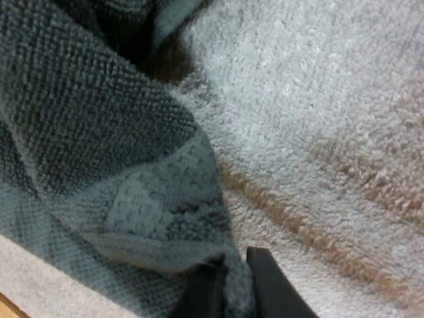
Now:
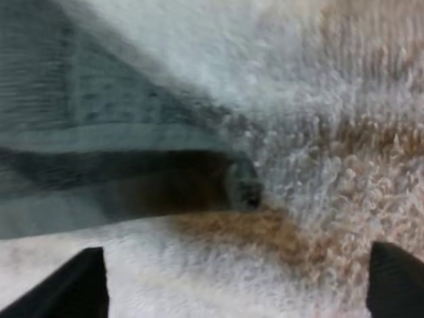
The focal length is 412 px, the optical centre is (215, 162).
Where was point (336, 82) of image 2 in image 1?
out of view
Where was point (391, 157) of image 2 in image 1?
out of view
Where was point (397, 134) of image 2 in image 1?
out of view
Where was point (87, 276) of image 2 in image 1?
on the gripper
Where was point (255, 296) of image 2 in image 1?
out of view
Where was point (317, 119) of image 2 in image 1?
out of view
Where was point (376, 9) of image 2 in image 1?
out of view
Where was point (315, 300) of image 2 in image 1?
out of view
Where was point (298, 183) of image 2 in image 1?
out of view
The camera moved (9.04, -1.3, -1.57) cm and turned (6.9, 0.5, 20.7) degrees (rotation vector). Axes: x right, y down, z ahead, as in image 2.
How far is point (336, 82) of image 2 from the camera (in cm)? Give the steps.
Match in image 1: out of view, so can't triangulate
Depth ≈ 13.0 cm
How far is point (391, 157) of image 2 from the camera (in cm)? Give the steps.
Match in image 1: out of view, so can't triangulate
Depth ≈ 13.2 cm
